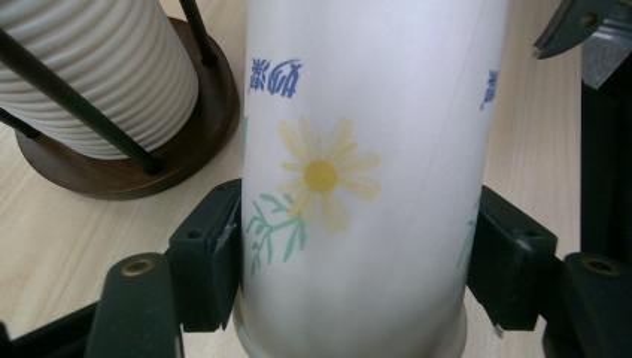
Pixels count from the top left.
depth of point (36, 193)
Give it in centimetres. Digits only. 15.5
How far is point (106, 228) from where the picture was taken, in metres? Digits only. 0.151
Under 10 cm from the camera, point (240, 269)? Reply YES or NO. YES
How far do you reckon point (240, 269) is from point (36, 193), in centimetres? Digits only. 14.2
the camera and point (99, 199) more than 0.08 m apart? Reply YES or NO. YES
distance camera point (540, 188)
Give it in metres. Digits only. 0.162
